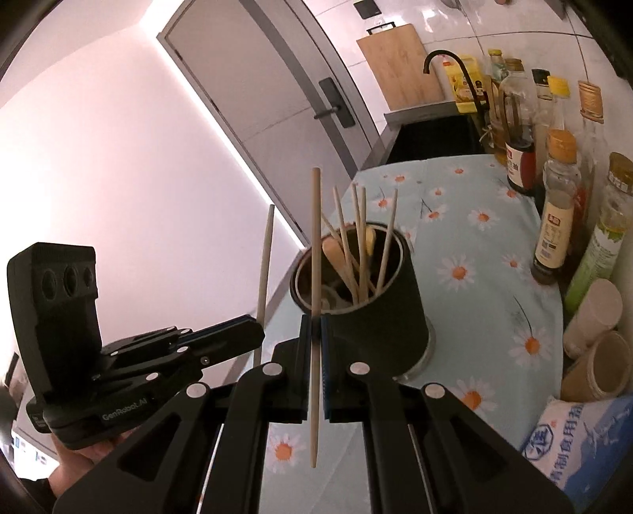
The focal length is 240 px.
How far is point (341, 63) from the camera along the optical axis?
80.1cm

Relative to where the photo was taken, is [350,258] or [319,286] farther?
[350,258]

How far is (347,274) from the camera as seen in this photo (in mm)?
236

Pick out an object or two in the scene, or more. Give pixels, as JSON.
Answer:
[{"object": "blue-printed bag", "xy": [585, 446]}]

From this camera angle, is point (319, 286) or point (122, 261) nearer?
point (319, 286)

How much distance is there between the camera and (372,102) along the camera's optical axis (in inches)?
35.65

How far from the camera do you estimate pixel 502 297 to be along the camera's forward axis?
24.7 cm

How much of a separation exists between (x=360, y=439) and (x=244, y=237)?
61.25 inches

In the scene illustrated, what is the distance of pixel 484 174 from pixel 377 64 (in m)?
0.702

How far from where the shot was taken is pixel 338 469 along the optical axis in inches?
8.04

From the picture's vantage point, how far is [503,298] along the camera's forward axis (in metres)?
0.246

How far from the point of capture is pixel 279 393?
71 millimetres

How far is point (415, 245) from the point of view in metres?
0.390

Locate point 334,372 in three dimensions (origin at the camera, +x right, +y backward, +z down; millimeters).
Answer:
(7, -78, 38)

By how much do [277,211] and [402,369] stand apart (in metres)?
1.702

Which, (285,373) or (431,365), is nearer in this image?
(285,373)

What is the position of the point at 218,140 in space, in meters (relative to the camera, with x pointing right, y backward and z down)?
(-0.642, -1.398, -0.824)

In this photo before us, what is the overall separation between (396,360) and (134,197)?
55.47 inches
